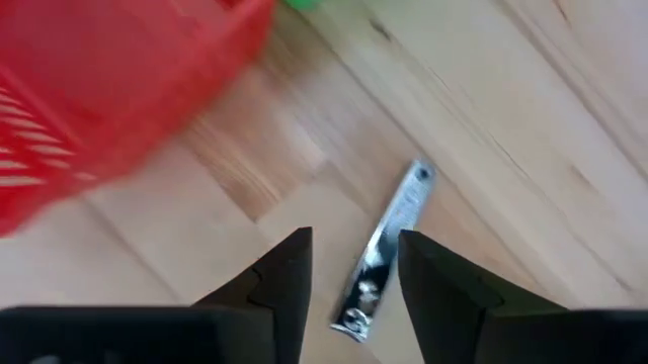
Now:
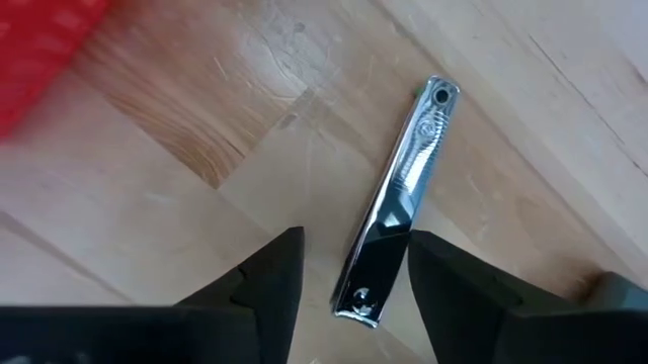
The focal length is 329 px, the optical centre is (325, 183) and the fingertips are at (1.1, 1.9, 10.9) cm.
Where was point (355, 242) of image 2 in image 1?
[352, 273]
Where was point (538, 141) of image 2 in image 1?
[497, 212]
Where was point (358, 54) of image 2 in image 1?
[367, 139]
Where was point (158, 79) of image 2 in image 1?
[228, 145]
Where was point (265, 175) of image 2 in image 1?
[291, 217]
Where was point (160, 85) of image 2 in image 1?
[229, 149]
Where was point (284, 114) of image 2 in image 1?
[309, 175]
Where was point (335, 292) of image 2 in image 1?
[333, 312]
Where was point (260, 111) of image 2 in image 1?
[293, 171]
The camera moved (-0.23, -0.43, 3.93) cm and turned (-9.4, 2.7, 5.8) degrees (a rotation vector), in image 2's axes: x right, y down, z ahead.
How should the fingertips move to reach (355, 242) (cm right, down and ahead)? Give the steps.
Match in image 1: (352, 273)
Lens distortion: small
Without the rotation = (352, 273) rotated by (9.4, -2.7, -5.8) degrees = (342, 215)
Parallax in y = 215 - 242 = -27 px
Pixels from centre = 215 - 183 = 32 px
Depth = (focal length × move down - pixels from centre × move ahead) / parallax = (329 × (-0.43) - 32 × 3.93) / (-27) = (-141.47 - 125.76) / (-27) = -267.23 / (-27) = 9.9 cm
Right of the camera = (x - centre x) × depth / focal length = (355 - 325) × 9.9 / 329 = 0.9 cm
Down from the camera = (y - centre y) × depth / focal length = (242 - 183) × 9.9 / 329 = 1.8 cm
From the fingertips = (right, down, depth) - fingertips = (0.9, 1.8, 9.9) - (1.1, 1.9, 10.9) = (-0.2, -0.1, -1.0) cm
If I closed now, would that point be between the fingertips? yes
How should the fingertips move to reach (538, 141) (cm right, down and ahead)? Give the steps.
Match in image 1: (497, 212)
Lens distortion: small
Without the rotation = (497, 212) rotated by (9.4, -2.7, -5.8) degrees = (478, 142)
Parallax in x = 478 - 538 = -60 px
Pixels from centre = 478 - 325 = 153 px
Depth = (focal length × move right - pixels from centre × move ahead) / parallax = (329 × (-0.23) - 153 × 3.93) / (-60) = (-75.67 - 601.29) / (-60) = -676.96 / (-60) = 11.3 cm
Right of the camera = (x - centre x) × depth / focal length = (538 - 325) × 11.3 / 329 = 7.3 cm
Down from the camera = (y - centre y) × depth / focal length = (141 - 183) × 11.3 / 329 = -1.4 cm
From the fingertips = (right, down, depth) - fingertips = (7.3, -1.4, 11.3) - (1.1, 1.9, 10.9) = (6.2, -3.3, 0.4) cm
If I closed now, would that point be between the fingertips? no
